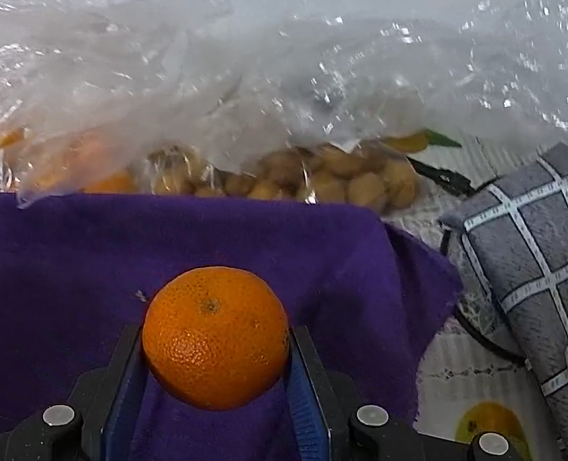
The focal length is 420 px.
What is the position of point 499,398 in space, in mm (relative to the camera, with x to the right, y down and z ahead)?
(105, 77, 166)

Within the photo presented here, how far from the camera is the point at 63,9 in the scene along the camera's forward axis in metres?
0.192

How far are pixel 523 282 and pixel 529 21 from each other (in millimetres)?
128

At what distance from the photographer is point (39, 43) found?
0.202 meters

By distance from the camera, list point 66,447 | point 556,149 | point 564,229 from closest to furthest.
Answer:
point 66,447, point 564,229, point 556,149

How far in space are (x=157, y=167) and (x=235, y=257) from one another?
6.6cm

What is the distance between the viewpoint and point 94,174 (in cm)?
19.8

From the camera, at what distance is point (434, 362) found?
0.179 metres

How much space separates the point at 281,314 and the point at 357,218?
0.089 meters

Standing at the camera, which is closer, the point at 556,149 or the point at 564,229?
the point at 564,229

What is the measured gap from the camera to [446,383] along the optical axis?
0.172m

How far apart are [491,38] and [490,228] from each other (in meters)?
0.087

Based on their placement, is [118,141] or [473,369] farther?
[118,141]

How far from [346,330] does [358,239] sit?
42mm

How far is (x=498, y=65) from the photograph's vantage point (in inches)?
5.61

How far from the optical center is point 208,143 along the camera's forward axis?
193mm

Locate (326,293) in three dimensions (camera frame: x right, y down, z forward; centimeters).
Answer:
(1.9, 2.8, 18.4)

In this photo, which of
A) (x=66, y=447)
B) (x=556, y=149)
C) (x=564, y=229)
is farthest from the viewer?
(x=556, y=149)

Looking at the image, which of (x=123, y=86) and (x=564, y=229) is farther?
(x=123, y=86)

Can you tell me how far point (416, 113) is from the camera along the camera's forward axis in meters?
0.164

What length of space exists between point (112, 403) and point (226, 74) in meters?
0.166

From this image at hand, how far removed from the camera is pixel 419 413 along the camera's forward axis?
6.41 inches

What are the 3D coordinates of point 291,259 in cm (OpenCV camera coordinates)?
(0.3, 1.3, 19.3)
